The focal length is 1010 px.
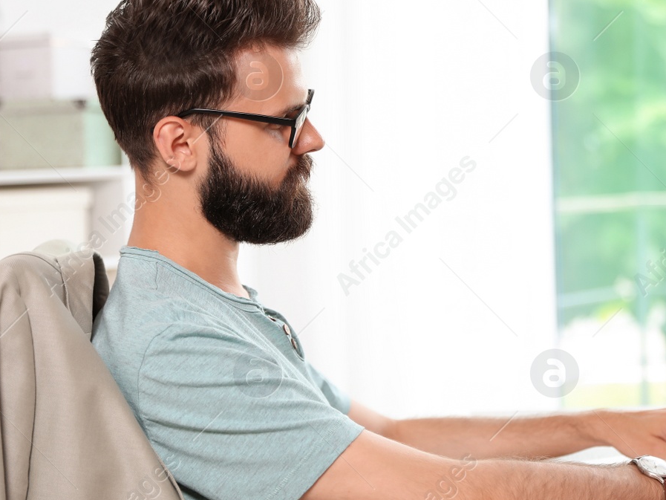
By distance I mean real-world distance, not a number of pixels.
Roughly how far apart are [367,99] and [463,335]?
0.81 meters

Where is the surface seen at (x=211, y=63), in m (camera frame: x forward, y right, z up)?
(1.29, -0.15, 0.24)

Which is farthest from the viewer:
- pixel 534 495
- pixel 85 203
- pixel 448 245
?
pixel 448 245

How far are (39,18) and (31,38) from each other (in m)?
0.30

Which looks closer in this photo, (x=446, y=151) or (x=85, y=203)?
(x=85, y=203)

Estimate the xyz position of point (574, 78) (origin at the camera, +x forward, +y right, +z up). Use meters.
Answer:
(3.33, 0.81, 0.57)

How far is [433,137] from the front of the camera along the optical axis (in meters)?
3.16

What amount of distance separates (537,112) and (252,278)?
1.08 meters

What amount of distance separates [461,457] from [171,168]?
59 centimetres

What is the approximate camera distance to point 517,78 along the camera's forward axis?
3143mm

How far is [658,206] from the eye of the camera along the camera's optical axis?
332cm

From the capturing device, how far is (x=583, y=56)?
10.9 ft

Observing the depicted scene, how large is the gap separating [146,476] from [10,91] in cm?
170

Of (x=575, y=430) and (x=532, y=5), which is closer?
(x=575, y=430)

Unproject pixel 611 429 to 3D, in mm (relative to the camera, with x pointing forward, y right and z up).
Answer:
(1347, 375, -242)

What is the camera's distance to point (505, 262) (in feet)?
10.3

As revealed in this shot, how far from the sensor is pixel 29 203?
96.3 inches

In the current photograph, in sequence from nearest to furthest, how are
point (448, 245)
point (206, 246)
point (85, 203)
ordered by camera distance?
1. point (206, 246)
2. point (85, 203)
3. point (448, 245)

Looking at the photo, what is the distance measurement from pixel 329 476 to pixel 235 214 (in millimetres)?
393

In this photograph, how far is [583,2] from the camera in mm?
3325

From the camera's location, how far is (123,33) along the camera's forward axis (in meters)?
1.34

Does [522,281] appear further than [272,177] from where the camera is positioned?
Yes

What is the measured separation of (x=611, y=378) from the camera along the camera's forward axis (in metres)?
3.45
